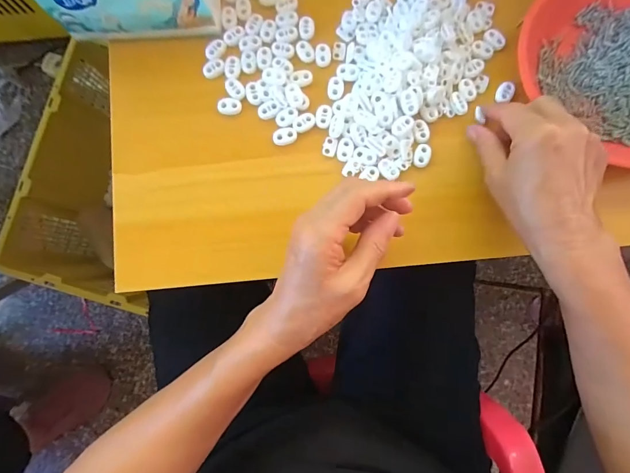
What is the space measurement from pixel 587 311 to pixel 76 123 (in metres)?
0.84

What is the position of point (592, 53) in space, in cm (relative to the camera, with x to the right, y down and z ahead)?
(26.8, -17.6, 33.2)

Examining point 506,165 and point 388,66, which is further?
point 388,66

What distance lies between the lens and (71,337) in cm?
82.3

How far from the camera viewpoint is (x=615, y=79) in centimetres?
32.5

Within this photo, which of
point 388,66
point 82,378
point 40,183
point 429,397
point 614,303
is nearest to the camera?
point 614,303

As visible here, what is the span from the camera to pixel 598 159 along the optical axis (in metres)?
0.26

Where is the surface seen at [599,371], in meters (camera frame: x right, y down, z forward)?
(0.213, 0.101, 0.258)

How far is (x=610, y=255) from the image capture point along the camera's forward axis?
0.25m

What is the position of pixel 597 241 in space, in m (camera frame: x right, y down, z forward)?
(0.202, 0.004, 0.246)

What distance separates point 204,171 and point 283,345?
17.7 cm

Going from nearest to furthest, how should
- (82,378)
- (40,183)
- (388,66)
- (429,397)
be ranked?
(388,66), (429,397), (40,183), (82,378)

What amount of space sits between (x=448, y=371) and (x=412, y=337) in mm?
52

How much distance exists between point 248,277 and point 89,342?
0.72m

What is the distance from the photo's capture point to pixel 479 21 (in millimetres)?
336

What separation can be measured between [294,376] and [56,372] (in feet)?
2.26

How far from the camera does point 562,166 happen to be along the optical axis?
0.816 ft

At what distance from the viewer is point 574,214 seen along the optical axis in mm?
249

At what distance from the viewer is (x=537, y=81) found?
32.7 centimetres

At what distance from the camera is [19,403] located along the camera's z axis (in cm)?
80.7

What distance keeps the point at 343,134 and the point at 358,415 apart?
11.28 inches

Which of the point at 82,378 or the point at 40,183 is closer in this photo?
the point at 40,183

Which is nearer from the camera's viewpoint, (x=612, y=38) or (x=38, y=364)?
(x=612, y=38)
